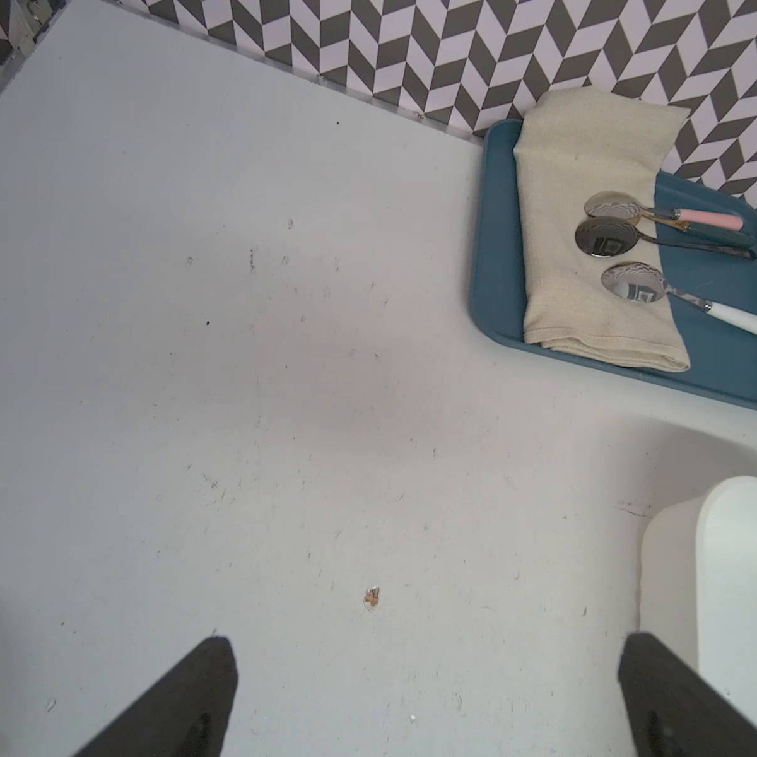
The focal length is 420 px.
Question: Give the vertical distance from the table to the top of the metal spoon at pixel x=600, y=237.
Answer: Its top is 27 millimetres up.

